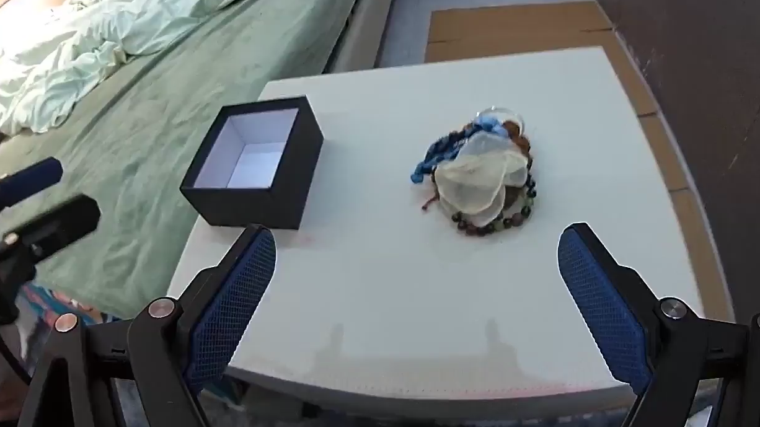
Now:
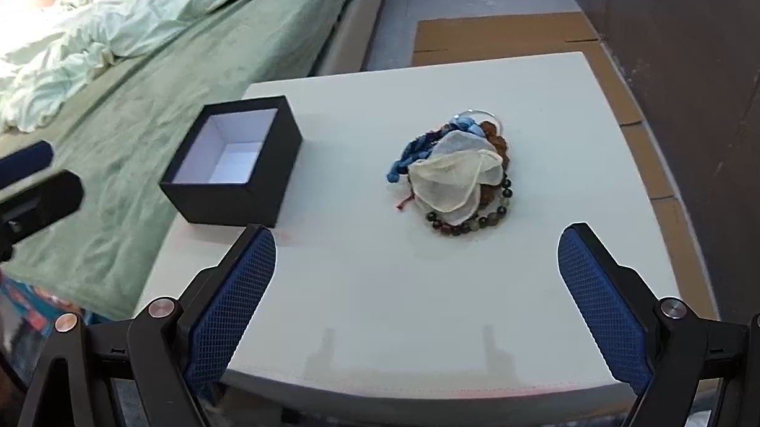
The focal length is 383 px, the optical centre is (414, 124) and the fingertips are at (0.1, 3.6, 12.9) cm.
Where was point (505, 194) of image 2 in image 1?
[529, 195]
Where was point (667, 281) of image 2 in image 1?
[684, 273]
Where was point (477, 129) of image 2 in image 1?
[501, 129]
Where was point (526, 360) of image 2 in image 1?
[534, 358]
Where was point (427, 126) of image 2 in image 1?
[450, 126]
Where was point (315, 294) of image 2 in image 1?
[337, 296]
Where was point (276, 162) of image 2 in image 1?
[299, 164]
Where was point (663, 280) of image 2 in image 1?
[679, 272]
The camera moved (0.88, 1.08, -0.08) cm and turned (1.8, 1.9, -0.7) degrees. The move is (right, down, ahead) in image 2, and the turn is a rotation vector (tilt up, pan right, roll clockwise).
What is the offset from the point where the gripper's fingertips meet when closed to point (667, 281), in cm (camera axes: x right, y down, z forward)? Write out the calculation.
Same point in image 1: (684, 273)
Lens distortion: too large to triangulate
Estimated depth ≈ 20.8 cm
Right of the camera ≈ 17.6 cm
Down from the camera ≈ 11.0 cm
Offset = (right, down, depth) − fingertips = (17.6, 11.0, 20.8) − (0.1, 3.6, 12.9) = (17.5, 7.4, 7.9) cm
Between the fingers? no
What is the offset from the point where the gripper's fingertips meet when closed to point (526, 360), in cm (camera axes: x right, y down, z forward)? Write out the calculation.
Same point in image 1: (534, 358)
Lens distortion: too large to triangulate
Estimated depth ≈ 19.9 cm
Right of the camera ≈ 7.0 cm
Down from the camera ≈ 14.8 cm
Offset = (right, down, depth) − fingertips = (7.0, 14.8, 19.9) − (0.1, 3.6, 12.9) = (6.9, 11.2, 7.0) cm
Between the fingers? no
